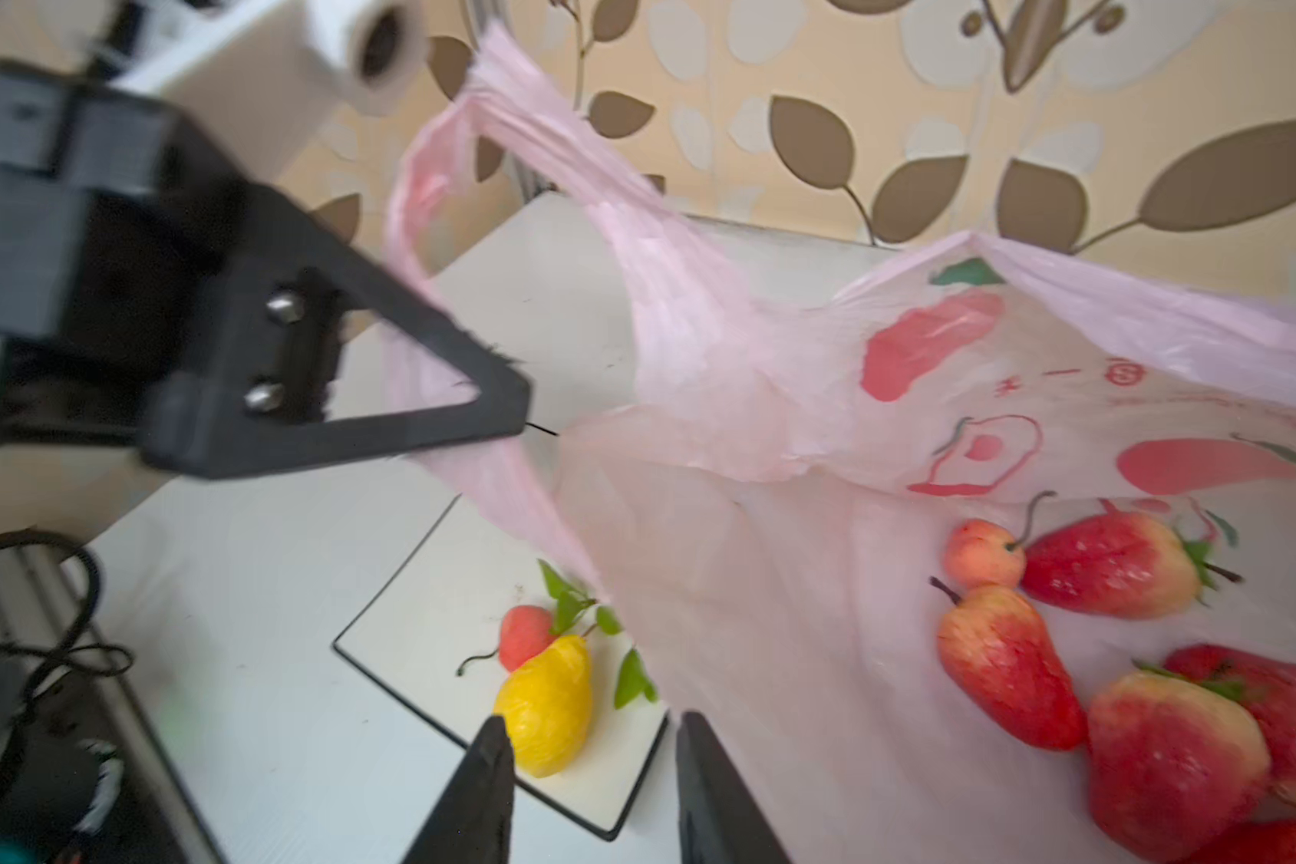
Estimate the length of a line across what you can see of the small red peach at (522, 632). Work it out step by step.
Real span: about 3.7 cm
Edge pixels: (497, 651), (550, 613)
Span in pixels = sqrt((550 - 497)^2 + (651 - 613)^2) = 65 px
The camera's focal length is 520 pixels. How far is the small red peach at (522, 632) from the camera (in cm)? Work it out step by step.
Distance = focal length * real span / span in pixels = 520 * 3.7 / 65 = 29.6 cm
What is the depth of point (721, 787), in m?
0.074
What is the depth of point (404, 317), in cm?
11.1
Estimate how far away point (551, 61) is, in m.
0.688
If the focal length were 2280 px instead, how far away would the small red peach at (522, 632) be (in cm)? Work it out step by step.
Distance = focal length * real span / span in pixels = 2280 * 3.7 / 65 = 129.8 cm
